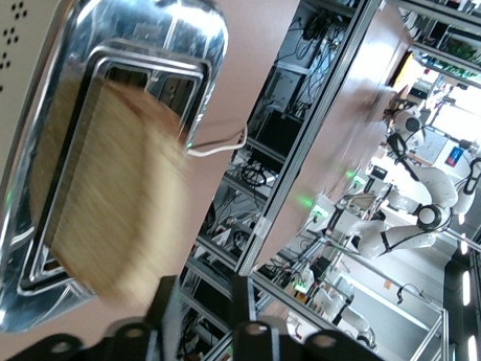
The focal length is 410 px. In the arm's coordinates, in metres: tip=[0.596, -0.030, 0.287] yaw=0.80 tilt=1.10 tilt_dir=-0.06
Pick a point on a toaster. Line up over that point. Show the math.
Toaster: at (15, 7)
Where the gripper would land: (39, 167)
Error right in the picture ≈ 0.037 m (measured parallel to the ground, though from here the point appears left of the landing spot)
Error up in the picture ≈ 0.061 m
Picture right, in the arm's axes = (cos(yaw), sin(yaw)) = (cos(0.80), sin(0.80)) = (0.697, 0.717)
Picture up, in the arm's axes = (-sin(yaw), cos(yaw)) = (-0.717, 0.697)
Move = error right × picture right + error up × picture up = 0.037 × (0.697, 0.717) + 0.061 × (-0.717, 0.697) = (-0.018, 0.069) m
Goal = tip + move = (0.596, -0.030) + (-0.018, 0.069) = (0.578, 0.039) m
Length of the move = √((-0.018)² + 0.069²) = 0.071 m
Lined up before moving (within 0.02 m)? 0.071 ≥ 0.02, so no
